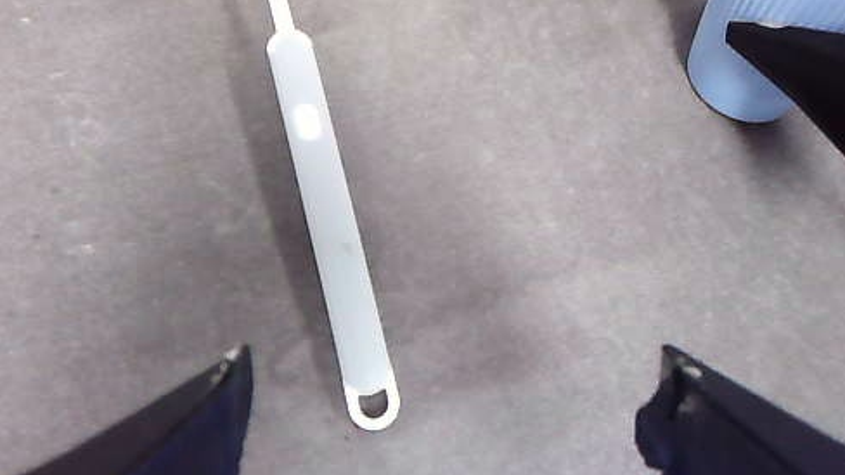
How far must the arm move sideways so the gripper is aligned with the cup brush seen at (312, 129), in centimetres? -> Left 5.9 cm
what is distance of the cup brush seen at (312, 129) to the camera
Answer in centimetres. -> 32.0 cm
